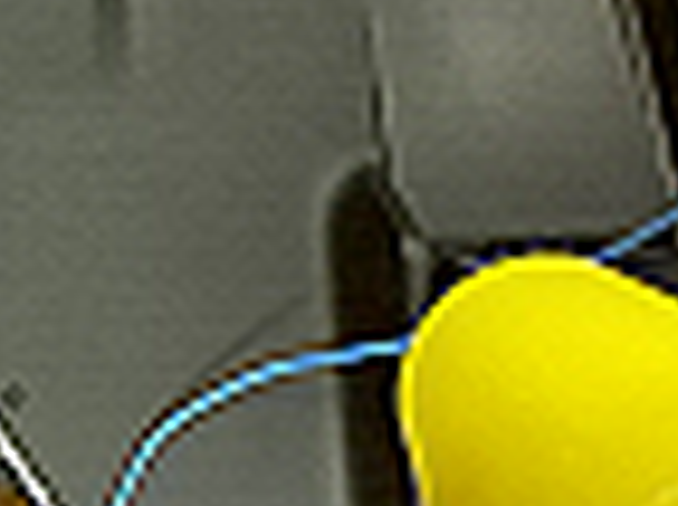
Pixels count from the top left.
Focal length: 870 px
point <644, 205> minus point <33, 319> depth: 123 millimetres.
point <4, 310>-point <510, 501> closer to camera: Point <510, 501>.
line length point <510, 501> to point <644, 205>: 386 millimetres.
